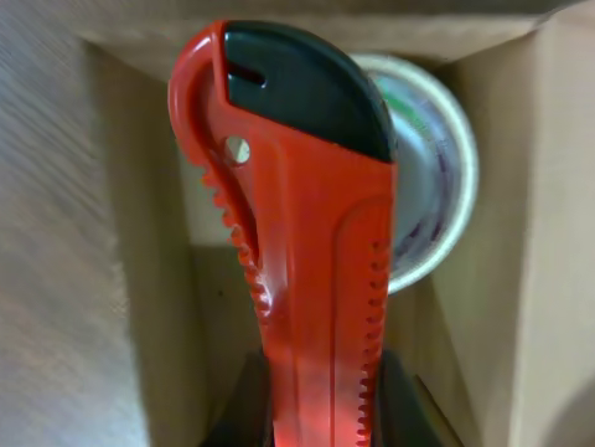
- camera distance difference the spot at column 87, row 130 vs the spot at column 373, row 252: 14.2 centimetres
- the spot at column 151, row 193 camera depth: 21.8 centimetres
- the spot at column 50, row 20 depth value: 19.8 centimetres
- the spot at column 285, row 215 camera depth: 6.7 centimetres
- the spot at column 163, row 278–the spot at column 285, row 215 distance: 18.1 centimetres
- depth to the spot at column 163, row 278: 22.9 centimetres
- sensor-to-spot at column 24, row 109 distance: 20.5 centimetres
